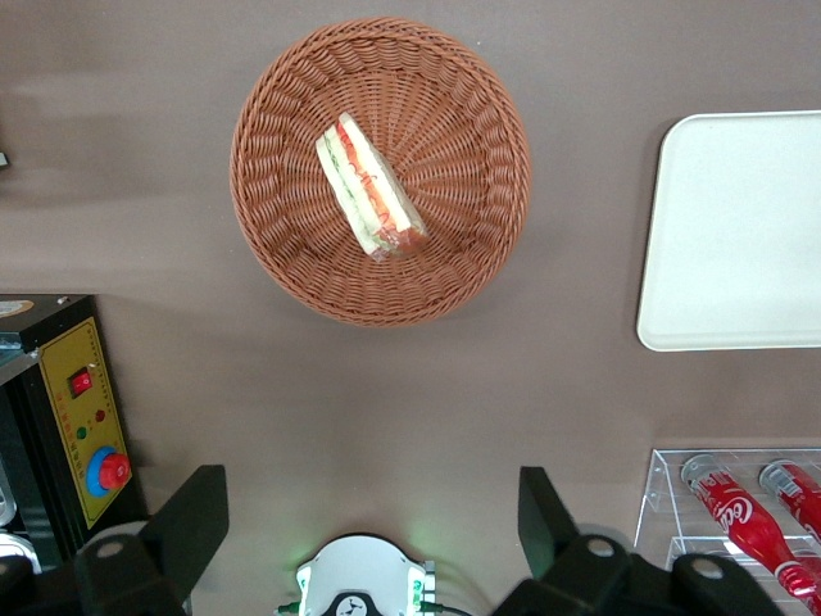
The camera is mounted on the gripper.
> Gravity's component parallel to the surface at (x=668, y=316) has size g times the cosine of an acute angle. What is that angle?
90°.
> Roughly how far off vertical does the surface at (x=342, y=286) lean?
36°.
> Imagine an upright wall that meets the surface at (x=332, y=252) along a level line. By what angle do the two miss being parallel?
90°.
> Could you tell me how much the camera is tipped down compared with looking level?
70°.
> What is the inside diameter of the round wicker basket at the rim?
0.273 m.
